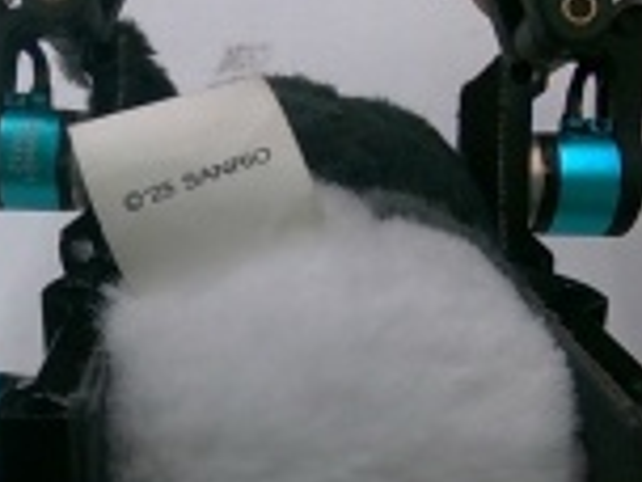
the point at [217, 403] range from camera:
0.081 meters
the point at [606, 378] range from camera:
0.083 meters
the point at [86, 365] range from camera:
0.081 meters
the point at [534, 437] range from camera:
0.081 meters
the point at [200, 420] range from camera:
0.080 meters
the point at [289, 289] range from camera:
0.086 meters
